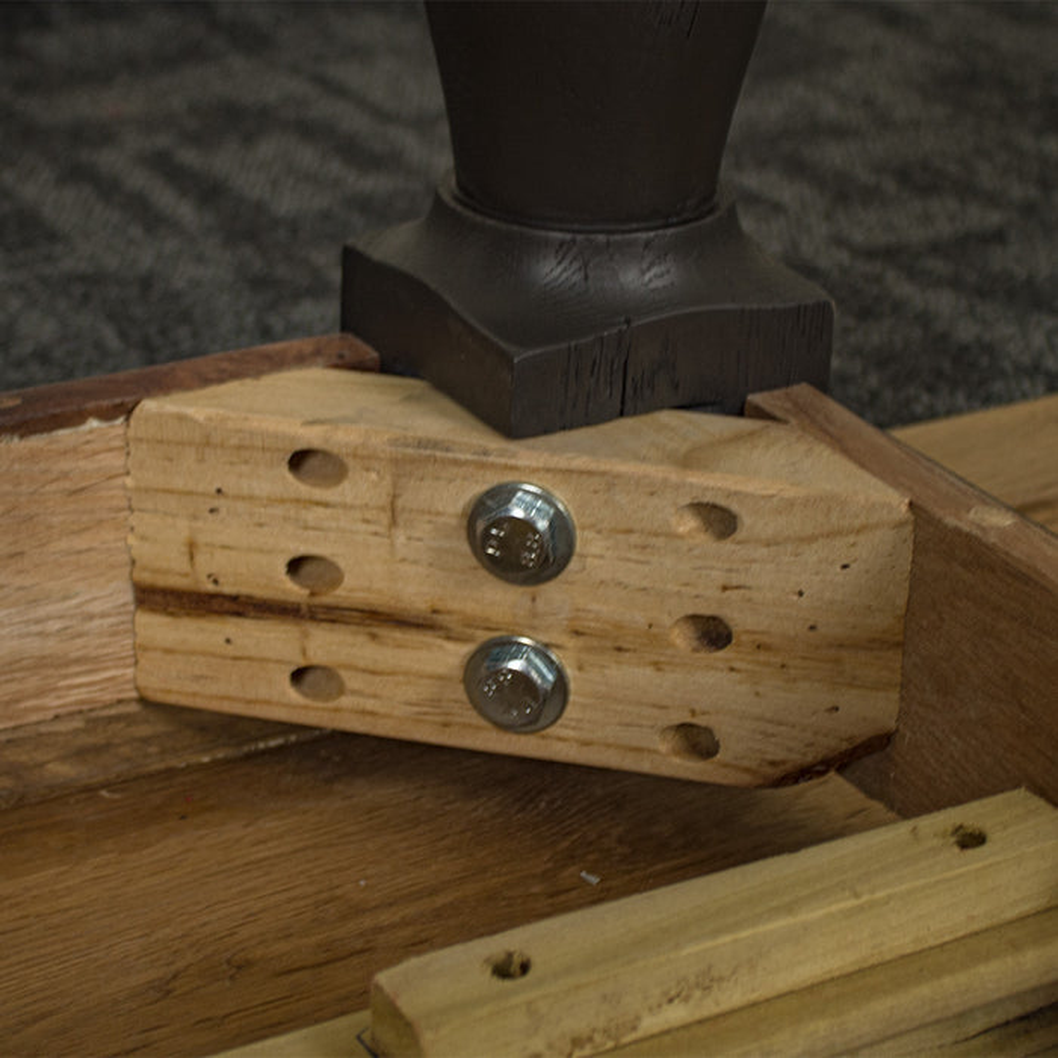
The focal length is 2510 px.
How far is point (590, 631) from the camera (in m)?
0.435
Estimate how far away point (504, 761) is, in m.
0.462
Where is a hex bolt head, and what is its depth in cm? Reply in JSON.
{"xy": [516, 683], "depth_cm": 43.5}
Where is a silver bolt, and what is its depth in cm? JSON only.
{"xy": [522, 532], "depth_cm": 42.2}
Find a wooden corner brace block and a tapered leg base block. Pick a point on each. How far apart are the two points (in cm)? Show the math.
Wooden corner brace block: at (401, 593), depth ≈ 44.0 cm
Tapered leg base block: at (582, 315), depth ≈ 44.4 cm
Difference across the image ≈ 5.9 cm
Depth difference = 44.4 − 44.0 = 0.4 cm
Distance = √(difference across the image² + depth difference²) = √(5.9² + 0.4²) = 5.9 cm
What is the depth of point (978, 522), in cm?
41.0
